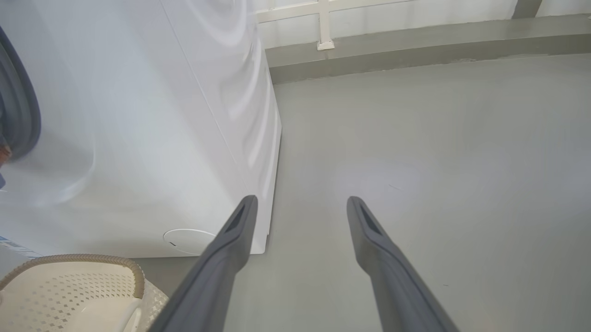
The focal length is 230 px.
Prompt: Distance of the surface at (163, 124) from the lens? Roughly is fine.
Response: 0.20 metres

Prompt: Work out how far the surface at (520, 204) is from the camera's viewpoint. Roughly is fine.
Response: 0.40 metres

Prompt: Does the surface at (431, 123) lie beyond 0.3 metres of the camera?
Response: yes

